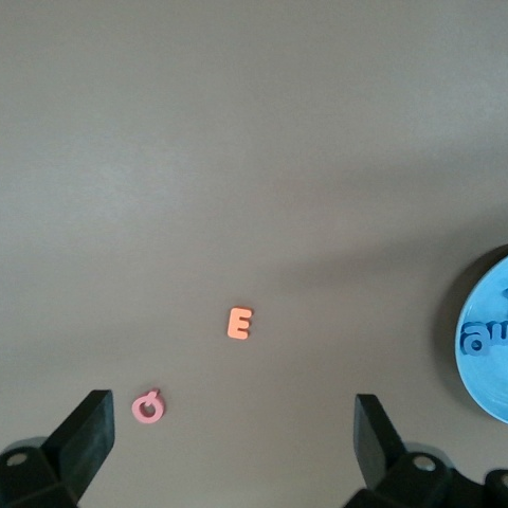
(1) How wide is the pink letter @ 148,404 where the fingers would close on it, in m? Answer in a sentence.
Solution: The span of the pink letter @ 148,404 from edge to edge is 0.036 metres.
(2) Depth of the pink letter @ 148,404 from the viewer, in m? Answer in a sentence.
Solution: From the look of it, the pink letter @ 148,404 is 0.434 metres from the camera.
